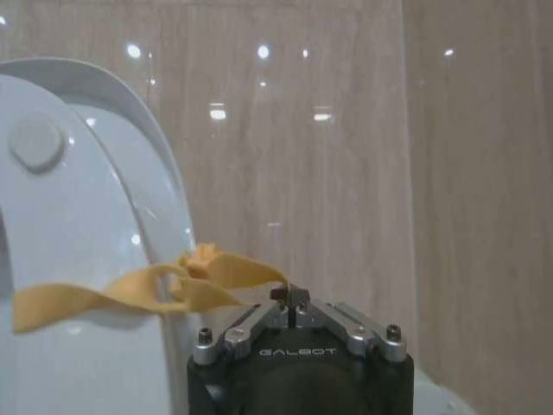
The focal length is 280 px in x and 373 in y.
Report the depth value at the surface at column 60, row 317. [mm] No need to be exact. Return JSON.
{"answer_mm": 147}
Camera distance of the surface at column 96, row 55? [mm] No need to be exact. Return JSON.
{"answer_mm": 600}
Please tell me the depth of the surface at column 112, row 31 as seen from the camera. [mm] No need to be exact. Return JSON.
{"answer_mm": 611}
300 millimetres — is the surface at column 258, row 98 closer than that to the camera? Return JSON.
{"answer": false}
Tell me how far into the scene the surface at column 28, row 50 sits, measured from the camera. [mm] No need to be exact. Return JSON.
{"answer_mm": 577}
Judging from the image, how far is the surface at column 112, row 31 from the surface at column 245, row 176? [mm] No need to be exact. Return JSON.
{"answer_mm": 385}
